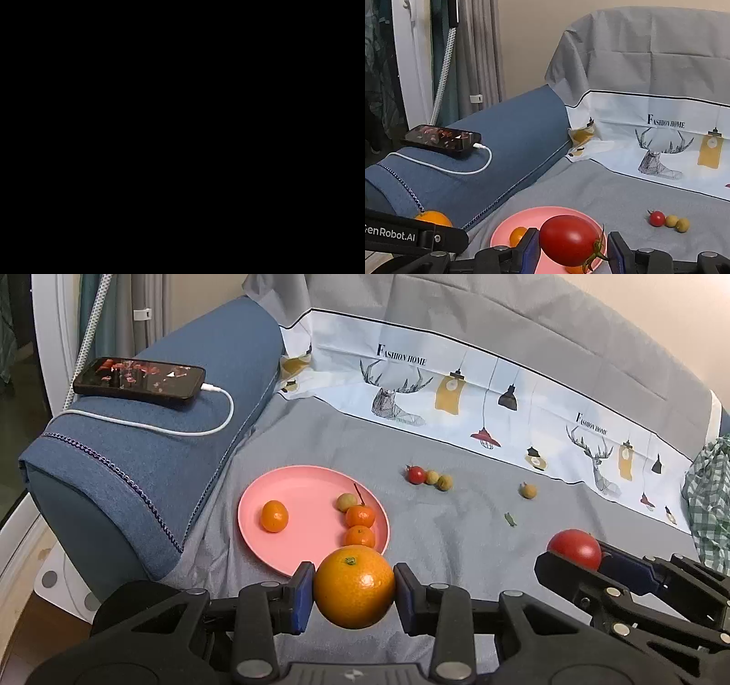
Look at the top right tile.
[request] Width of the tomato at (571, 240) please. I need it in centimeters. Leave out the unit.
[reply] 3.0
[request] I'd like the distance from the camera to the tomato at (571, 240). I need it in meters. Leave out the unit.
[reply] 0.128
